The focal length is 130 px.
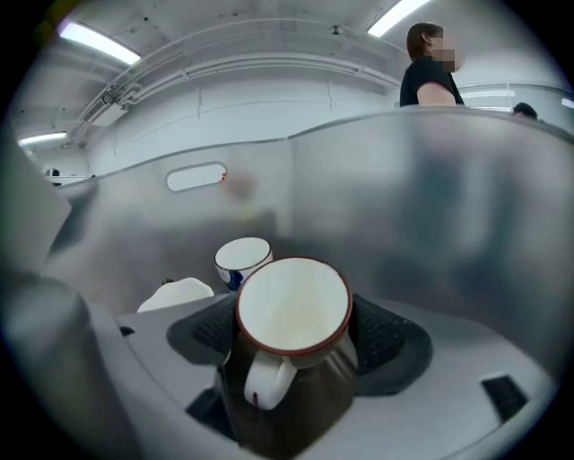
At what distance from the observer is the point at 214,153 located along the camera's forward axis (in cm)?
43.4

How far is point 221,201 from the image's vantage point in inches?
18.71

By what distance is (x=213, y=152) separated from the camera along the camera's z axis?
432 mm

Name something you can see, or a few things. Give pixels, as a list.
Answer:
- brown cup (296,360)
